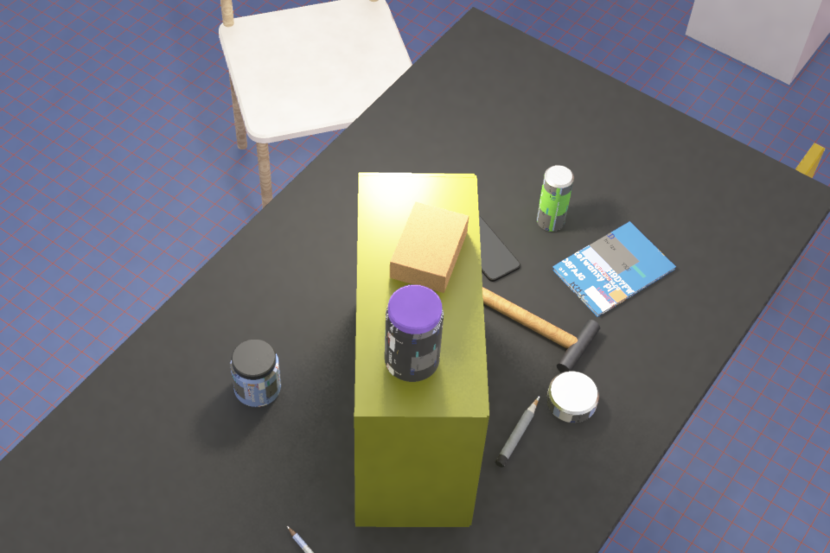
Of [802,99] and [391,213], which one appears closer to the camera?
[391,213]

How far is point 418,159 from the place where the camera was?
8.036ft

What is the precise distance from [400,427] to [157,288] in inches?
65.39

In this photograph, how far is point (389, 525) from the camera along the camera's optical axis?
1989mm

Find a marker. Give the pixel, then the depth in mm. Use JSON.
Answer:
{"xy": [516, 435], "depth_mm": 2079}

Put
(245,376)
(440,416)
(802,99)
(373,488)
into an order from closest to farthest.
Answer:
(440,416) → (373,488) → (245,376) → (802,99)

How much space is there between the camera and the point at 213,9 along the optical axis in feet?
12.721

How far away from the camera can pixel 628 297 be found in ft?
7.448

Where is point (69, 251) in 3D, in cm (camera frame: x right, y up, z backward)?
(-90.9, 6.7, -331.5)

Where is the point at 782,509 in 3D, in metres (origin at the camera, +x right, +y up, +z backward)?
(0.859, -0.544, -2.944)

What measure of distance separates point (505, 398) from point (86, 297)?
58.49 inches

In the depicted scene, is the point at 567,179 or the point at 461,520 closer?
the point at 461,520

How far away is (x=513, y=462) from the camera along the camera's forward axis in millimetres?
2067

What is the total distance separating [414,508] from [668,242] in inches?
29.71

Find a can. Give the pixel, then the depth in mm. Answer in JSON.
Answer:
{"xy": [555, 198], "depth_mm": 2272}

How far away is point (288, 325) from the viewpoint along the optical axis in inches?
87.04

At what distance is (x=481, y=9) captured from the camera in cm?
392.1

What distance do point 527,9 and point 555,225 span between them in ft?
5.771

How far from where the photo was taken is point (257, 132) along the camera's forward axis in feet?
9.733
